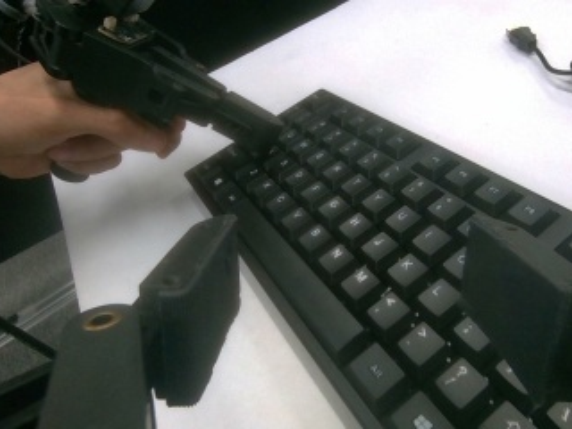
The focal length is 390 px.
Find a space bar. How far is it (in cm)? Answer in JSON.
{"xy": [336, 328], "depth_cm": 16.2}
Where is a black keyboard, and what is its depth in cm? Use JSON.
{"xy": [356, 201], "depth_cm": 21.1}
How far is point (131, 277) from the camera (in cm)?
24.2
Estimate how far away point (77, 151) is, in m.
0.235
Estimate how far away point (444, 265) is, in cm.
16.6
